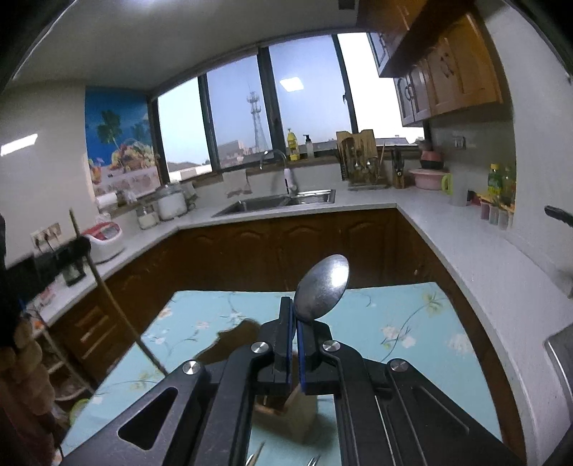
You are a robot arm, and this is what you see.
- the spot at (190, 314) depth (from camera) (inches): 21.5
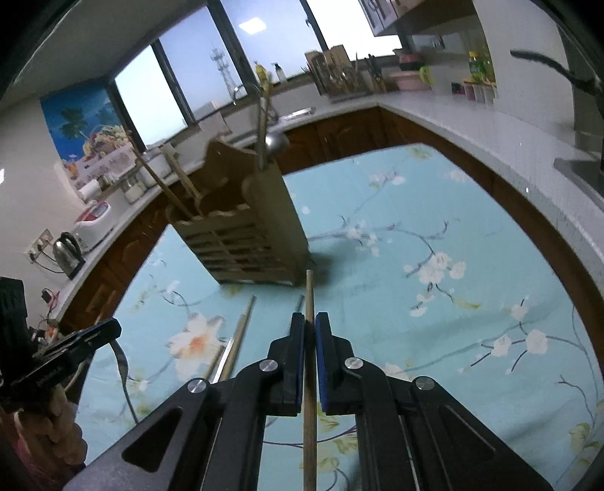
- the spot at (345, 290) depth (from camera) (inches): 9.8
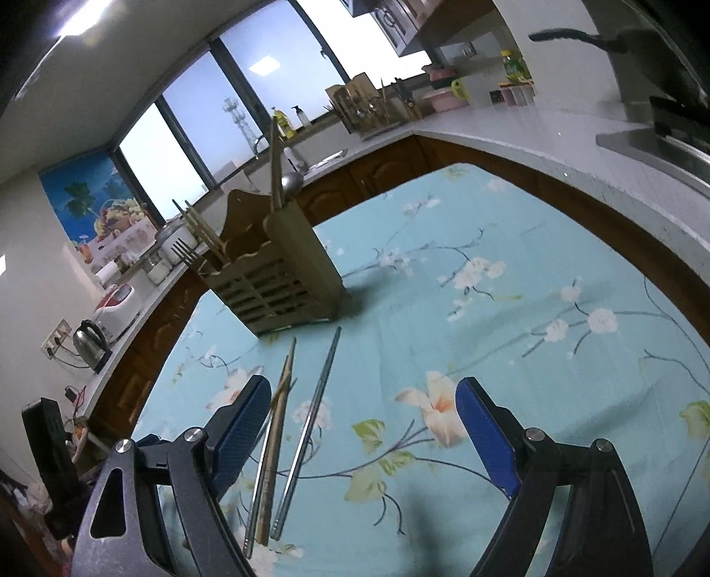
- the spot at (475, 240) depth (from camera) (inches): 11.6
